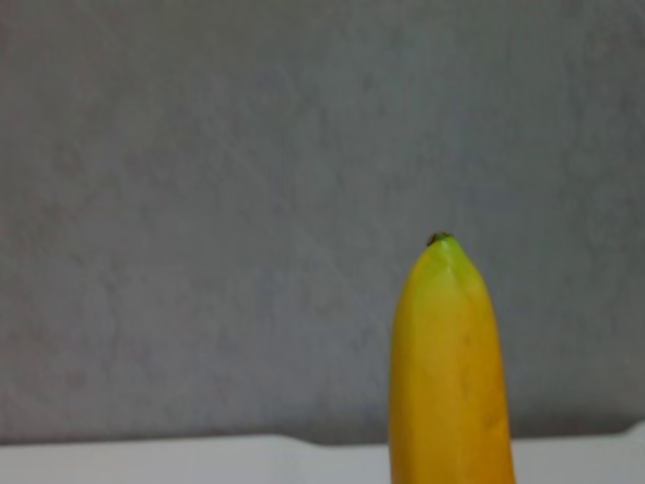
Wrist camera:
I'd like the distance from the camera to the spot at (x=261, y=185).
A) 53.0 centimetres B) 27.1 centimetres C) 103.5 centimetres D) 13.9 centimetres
A) 53.0 centimetres
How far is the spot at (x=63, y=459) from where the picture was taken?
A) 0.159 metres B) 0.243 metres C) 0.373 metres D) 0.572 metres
D) 0.572 metres
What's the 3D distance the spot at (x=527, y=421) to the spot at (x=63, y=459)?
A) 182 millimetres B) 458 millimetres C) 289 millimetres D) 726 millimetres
B) 458 millimetres
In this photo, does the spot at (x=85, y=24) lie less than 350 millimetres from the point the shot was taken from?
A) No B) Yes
A) No
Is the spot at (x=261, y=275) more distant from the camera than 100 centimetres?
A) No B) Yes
A) No
